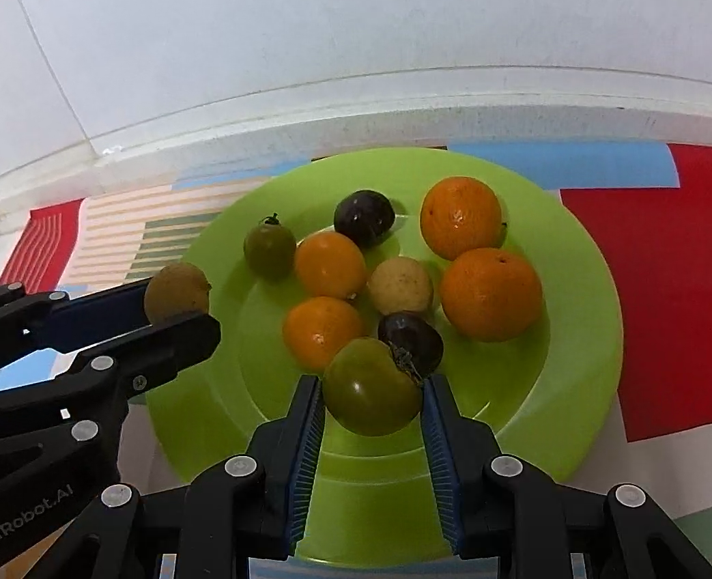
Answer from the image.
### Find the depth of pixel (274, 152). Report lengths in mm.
260 millimetres

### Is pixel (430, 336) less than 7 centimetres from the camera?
no

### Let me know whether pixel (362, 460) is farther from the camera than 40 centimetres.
no

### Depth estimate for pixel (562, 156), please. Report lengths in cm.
22.6 centimetres

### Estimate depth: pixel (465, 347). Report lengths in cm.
17.2 centimetres

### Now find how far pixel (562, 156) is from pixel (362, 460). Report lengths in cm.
20.6 centimetres

